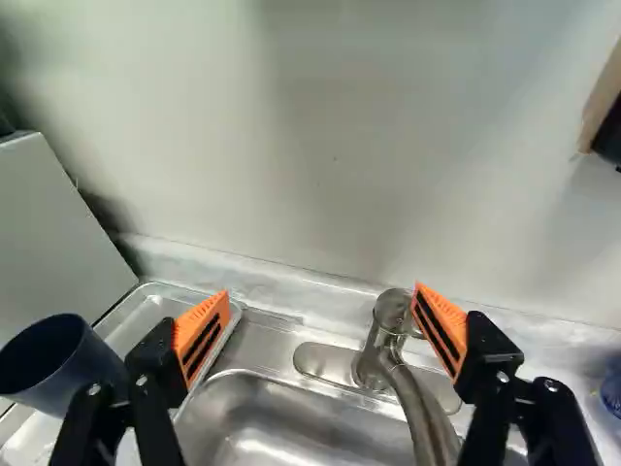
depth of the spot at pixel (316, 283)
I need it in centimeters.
~40.4 cm
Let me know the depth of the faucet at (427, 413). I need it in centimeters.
~17.1 cm
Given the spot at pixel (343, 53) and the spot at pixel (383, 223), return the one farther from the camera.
The spot at pixel (383, 223)
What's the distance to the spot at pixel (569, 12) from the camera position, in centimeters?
~16.5 cm
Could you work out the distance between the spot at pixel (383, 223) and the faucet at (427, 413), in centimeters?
~21.5 cm
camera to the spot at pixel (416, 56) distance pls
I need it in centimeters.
~20.9 cm
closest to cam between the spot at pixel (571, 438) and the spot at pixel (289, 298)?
The spot at pixel (571, 438)
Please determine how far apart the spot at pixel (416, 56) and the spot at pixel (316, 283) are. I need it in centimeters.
~32.4 cm
